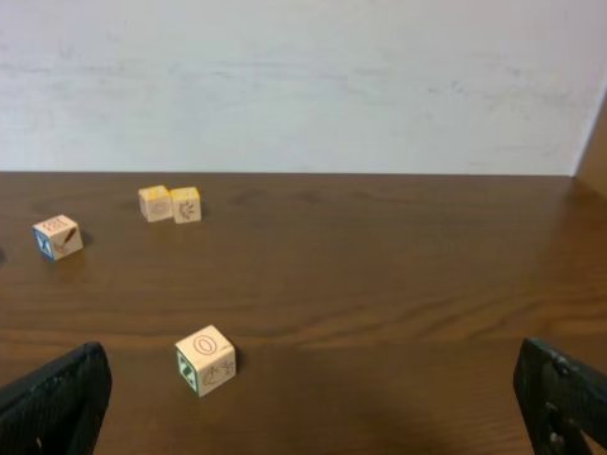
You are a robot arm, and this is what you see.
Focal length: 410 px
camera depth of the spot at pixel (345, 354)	323 mm.
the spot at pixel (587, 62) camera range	577 mm.
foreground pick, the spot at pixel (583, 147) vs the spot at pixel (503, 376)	The spot at pixel (503, 376).
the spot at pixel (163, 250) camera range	426 mm.
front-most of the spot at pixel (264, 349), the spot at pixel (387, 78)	The spot at pixel (264, 349).
